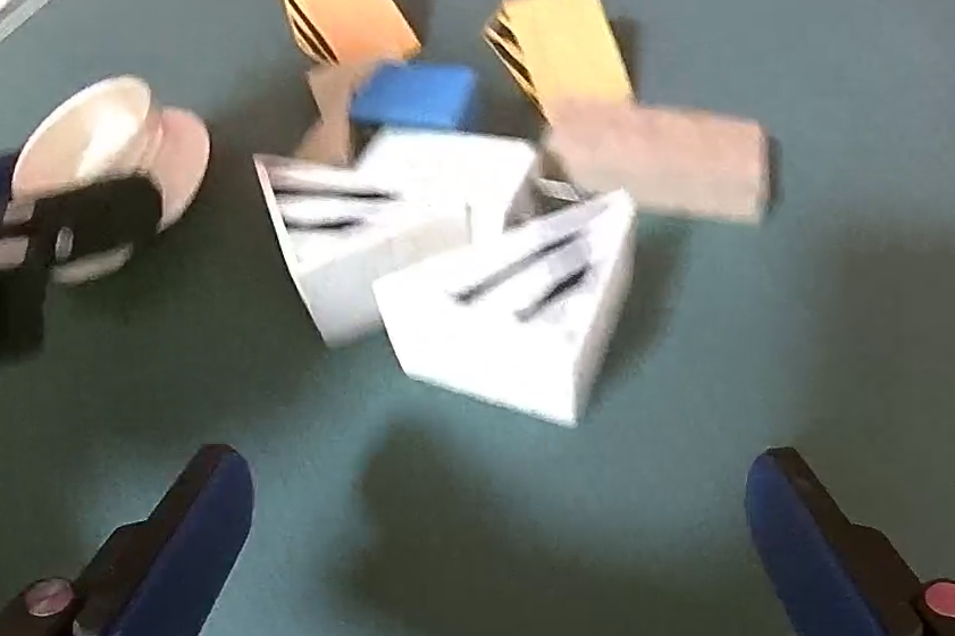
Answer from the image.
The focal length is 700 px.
**Question:** A list of the two items meant to run from right to left was accidentally written left to right. Which item heads that mistaken list, the blue block at <427, 97> or the wooden block at <693, 164>?
**Answer:** the blue block

**Question:** If the blue block at <427, 97> and the wooden block at <693, 164> were packed in a box in reverse order from how the photo shows them, which side would the blue block at <427, 97> be on, left or right?
**Answer:** right

